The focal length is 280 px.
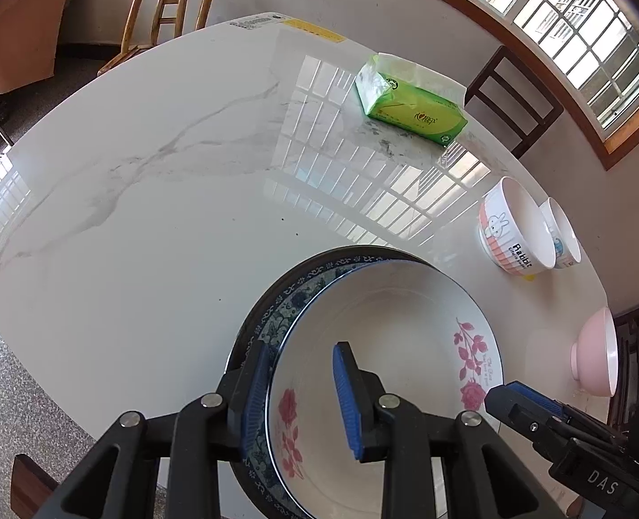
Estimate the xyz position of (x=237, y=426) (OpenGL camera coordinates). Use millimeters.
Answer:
(-22, -46, -63)

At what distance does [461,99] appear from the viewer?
11.31 inches

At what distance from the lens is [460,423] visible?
0.201 feet

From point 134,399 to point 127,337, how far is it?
0.126 ft

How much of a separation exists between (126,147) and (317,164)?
0.571 feet

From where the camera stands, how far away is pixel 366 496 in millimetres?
116

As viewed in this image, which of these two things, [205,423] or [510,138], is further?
[510,138]

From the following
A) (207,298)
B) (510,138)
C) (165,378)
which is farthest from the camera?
(510,138)

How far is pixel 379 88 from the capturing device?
10.72 inches

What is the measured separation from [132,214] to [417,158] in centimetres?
30.1

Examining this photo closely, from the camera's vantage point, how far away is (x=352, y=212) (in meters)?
0.226

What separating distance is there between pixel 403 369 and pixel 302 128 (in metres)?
0.233

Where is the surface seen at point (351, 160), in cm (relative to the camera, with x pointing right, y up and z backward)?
(3.2, 9.7, -25.5)

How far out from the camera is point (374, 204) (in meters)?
0.239

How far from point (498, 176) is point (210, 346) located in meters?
0.490

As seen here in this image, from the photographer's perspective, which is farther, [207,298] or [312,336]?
[207,298]

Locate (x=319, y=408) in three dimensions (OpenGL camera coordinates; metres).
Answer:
(0.001, -0.081, -0.134)

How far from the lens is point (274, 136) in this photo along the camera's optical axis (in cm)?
23.6

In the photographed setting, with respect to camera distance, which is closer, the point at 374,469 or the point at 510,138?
the point at 374,469

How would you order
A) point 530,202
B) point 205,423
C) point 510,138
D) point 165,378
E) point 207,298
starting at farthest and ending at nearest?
point 510,138 > point 530,202 > point 207,298 > point 165,378 > point 205,423

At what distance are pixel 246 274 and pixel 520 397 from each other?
188mm

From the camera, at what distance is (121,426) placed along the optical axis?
0.050 meters

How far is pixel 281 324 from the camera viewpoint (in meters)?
0.132
